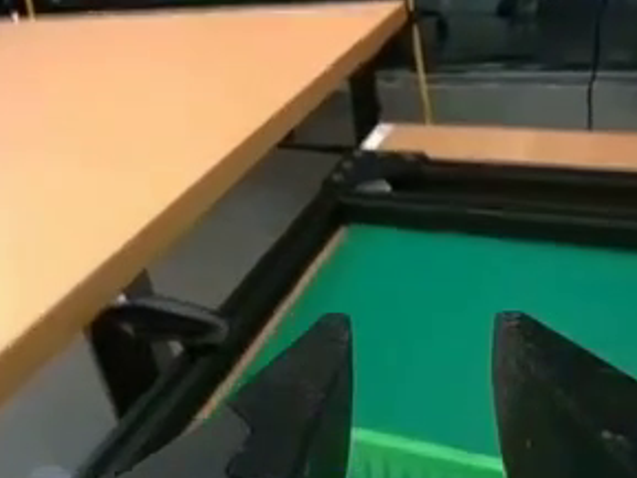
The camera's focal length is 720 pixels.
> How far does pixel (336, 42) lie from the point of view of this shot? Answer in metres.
about 0.808 metres
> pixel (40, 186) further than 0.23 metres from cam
yes
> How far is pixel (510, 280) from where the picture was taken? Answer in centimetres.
about 40.4 centimetres
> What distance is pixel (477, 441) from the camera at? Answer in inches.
about 12.1 inches
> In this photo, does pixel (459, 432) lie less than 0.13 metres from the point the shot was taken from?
no
